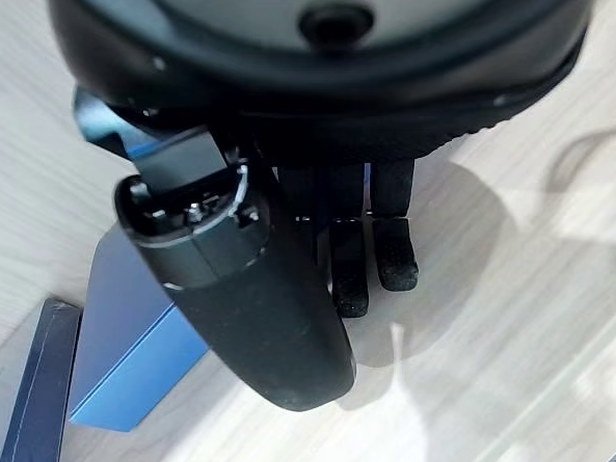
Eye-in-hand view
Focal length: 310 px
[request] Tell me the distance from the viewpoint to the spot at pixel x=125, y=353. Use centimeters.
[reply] Approximately 15.1 cm.
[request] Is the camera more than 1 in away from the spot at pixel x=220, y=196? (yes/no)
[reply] Yes.
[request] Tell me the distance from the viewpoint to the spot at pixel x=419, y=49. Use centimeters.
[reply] The spot at pixel x=419, y=49 sits about 4.8 cm away.
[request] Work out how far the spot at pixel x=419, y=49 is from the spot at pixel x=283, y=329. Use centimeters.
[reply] Best guess: 5.7 cm.
